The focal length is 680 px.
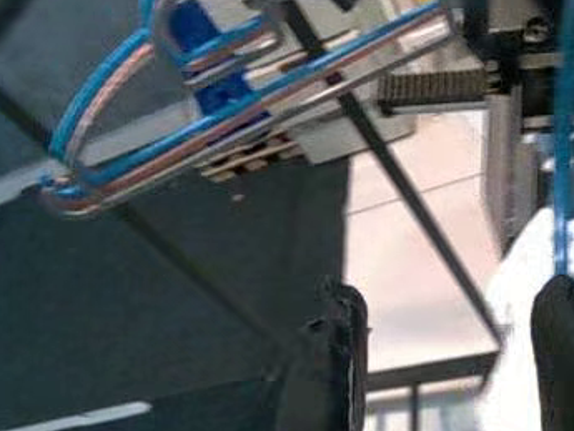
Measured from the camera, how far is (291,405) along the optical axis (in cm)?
7.4

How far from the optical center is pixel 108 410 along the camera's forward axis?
54.82 inches

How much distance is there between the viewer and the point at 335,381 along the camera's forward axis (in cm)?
7.8

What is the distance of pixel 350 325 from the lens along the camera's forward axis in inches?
3.59

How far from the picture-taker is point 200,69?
0.488 meters
